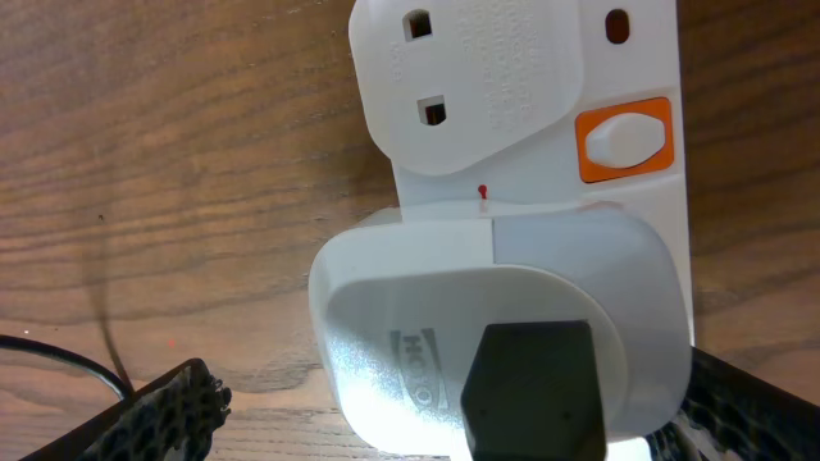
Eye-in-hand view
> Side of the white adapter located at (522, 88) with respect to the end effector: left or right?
Right
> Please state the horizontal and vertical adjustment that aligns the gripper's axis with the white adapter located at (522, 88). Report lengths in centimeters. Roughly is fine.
Right: 2 centimeters / up: 6 centimeters
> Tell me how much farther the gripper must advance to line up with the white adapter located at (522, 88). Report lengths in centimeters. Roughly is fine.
2 centimeters
